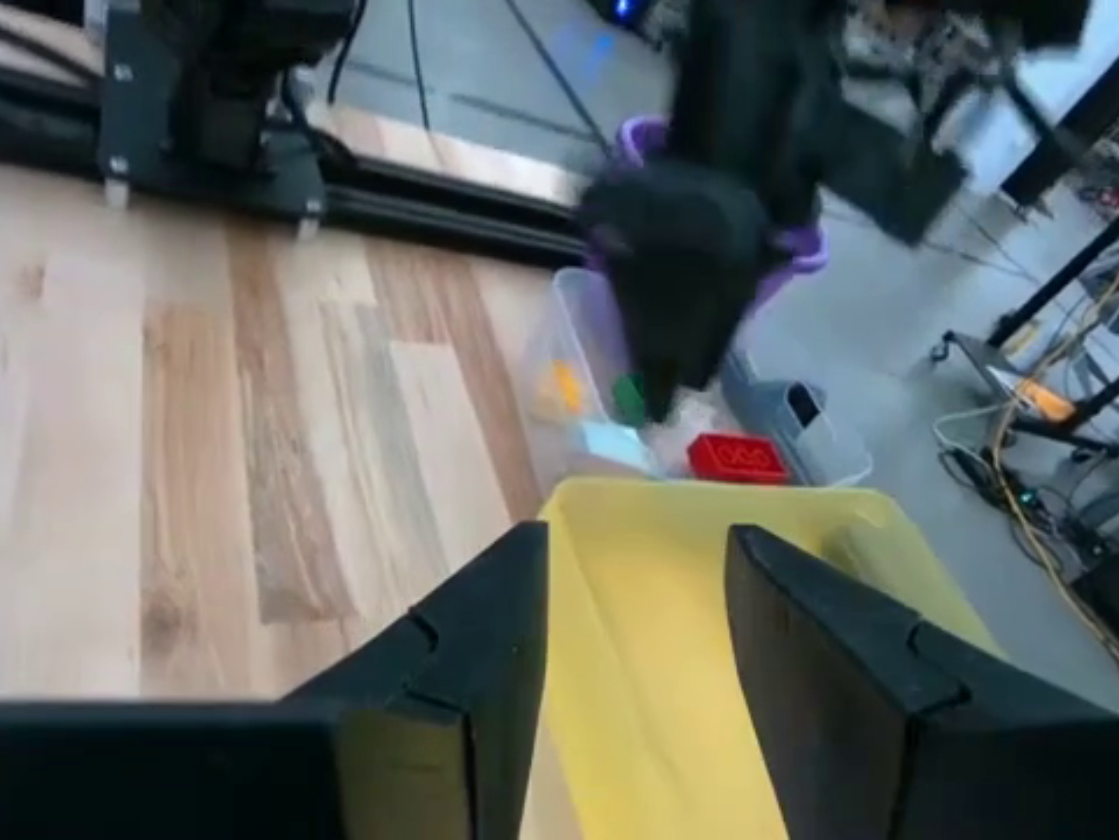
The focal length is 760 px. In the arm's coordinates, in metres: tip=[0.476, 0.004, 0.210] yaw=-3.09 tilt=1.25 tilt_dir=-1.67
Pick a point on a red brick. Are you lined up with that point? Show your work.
Red brick: pixel (735, 456)
Spot straight below the gripper: below the image
Gap right in the image ≈ 0.195 m
Gap up in the image ≈ 0.293 m
Image right, in the arm's axes = (cos(yaw), sin(yaw)) = (cos(-3.09), sin(-3.09)) = (-0.999, -0.052)
Image up, in the arm's axes = (-sin(yaw), cos(yaw)) = (0.052, -0.999)
Move = gap right × image right + gap up × image up = 0.195 × (-0.999, -0.052) + 0.293 × (0.052, -0.999) = (-0.180, -0.303) m
Target = tip + move = (0.476, 0.004) + (-0.180, -0.303) = (0.296, -0.299) m
Distance to move = √((-0.180)² + (-0.303)²) = 0.352 m
Lined up (within 0.02 m)? 0.352 ≥ 0.02, so no
